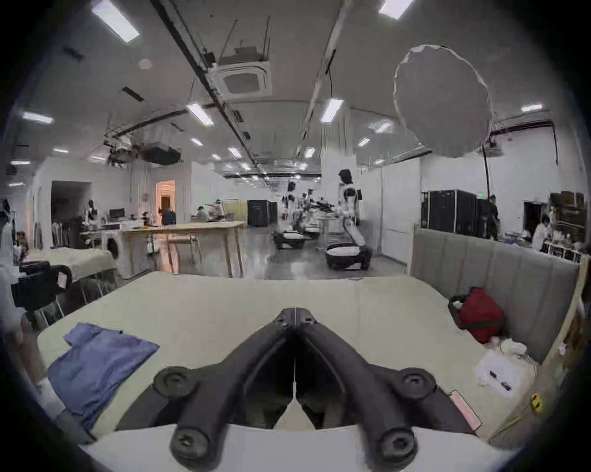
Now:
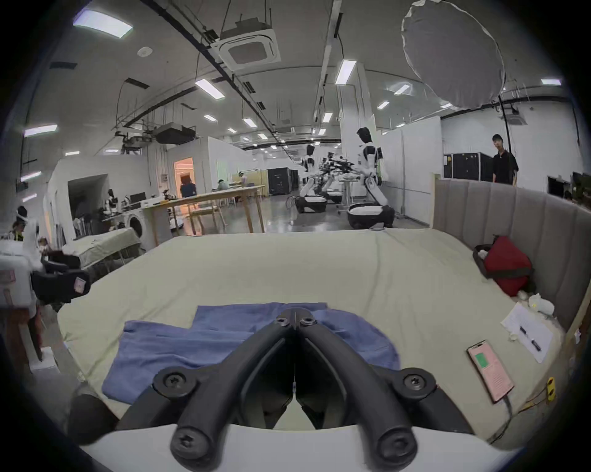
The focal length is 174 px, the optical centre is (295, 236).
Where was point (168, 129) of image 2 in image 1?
[155, 147]
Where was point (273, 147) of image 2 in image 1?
[255, 177]
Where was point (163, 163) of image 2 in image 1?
[146, 182]
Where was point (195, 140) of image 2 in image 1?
[179, 163]
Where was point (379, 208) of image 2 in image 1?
[357, 249]
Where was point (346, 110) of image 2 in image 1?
[328, 148]
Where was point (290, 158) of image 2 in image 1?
[270, 189]
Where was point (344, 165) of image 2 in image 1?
[324, 206]
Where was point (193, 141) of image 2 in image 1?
[177, 163]
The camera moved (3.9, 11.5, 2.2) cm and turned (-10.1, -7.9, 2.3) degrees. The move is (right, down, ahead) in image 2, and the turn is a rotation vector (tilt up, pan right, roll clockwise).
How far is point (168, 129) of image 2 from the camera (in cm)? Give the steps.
Same point in image 1: (155, 147)
Lens distortion: too large to triangulate
Estimated depth ≈ 429.6 cm
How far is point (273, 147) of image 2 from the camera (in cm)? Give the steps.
Same point in image 1: (255, 177)
Lens distortion: too large to triangulate
Estimated depth ≈ 755.8 cm
